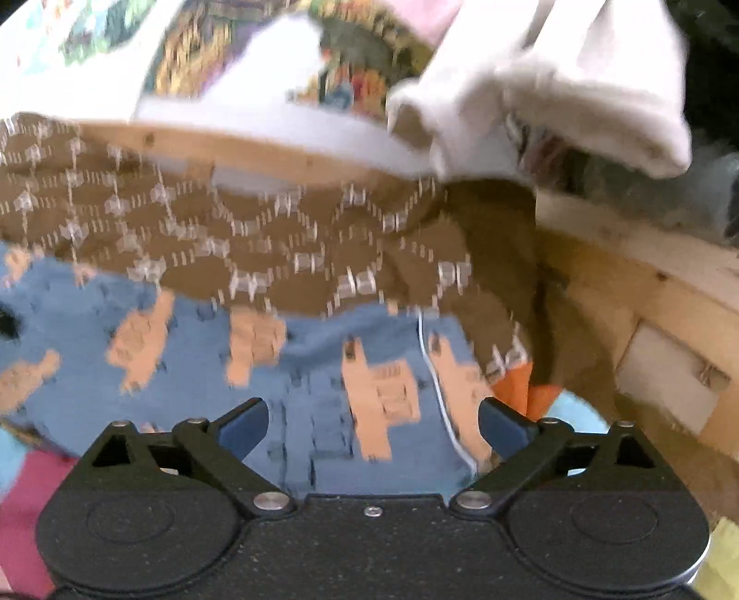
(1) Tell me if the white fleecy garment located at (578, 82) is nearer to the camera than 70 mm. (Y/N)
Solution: N
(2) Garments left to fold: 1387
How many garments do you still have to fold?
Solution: I still have 1387 garments left to fold.
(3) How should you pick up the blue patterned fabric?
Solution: Pinch a loose fold gently and lift slowly so it doesn't snag or drag the other cloth with it.
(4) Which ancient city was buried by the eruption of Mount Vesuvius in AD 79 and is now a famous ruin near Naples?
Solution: Pompeii
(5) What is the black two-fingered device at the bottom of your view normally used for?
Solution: It is used for grasping and holding objects.
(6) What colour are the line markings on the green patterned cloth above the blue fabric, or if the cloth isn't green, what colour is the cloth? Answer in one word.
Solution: Brown
